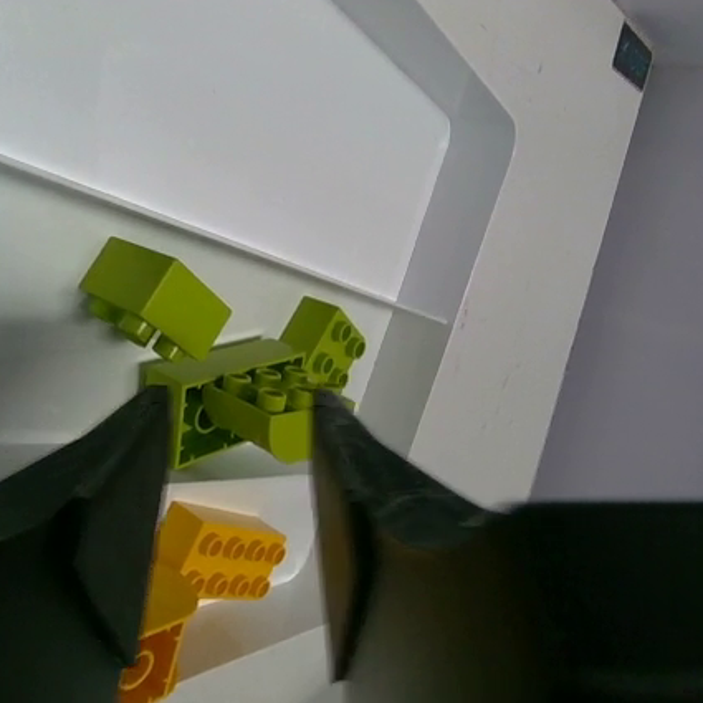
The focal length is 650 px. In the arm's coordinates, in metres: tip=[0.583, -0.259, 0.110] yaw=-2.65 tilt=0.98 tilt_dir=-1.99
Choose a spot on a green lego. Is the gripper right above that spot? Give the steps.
Green lego: pixel (143, 290)
Where the gripper would land: (53, 328)
Gap right in the image ≈ 0.013 m
Gap up in the image ≈ 0.014 m
Image right, in the arm's axes = (cos(yaw), sin(yaw)) = (cos(-2.65), sin(-2.65)) = (-0.882, -0.472)
Image up, in the arm's axes = (-sin(yaw), cos(yaw)) = (0.472, -0.882)
Move = gap right · image right + gap up · image up = 0.013 · (-0.882, -0.472) + 0.014 · (0.472, -0.882) = (-0.005, -0.018) m
Target = tip + move = (0.583, -0.259) + (-0.005, -0.018) = (0.578, -0.277) m
Length of the move = √((-0.005)² + (-0.018)²) = 0.019 m
Lined up (within 0.02 m)? 0.019 < 0.02, so yes
